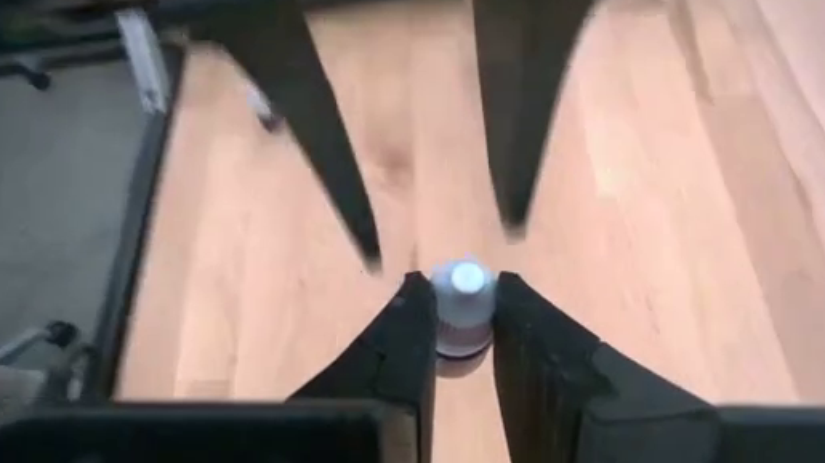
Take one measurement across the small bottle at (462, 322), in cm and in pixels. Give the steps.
Real size ≈ 2.0 cm
Opposite edges: (462, 261), (462, 358)
Apparent size = 358 - 261 = 97 px
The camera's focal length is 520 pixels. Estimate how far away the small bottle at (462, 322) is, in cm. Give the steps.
Distance = focal length * real size / apparent size = 520 * 2.0 / 97 = 10.7 cm
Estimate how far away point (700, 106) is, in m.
0.422
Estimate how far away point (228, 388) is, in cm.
37.9
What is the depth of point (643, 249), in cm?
37.7
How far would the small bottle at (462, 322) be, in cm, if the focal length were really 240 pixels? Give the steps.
Distance = focal length * real size / apparent size = 240 * 2.0 / 97 = 4.9 cm
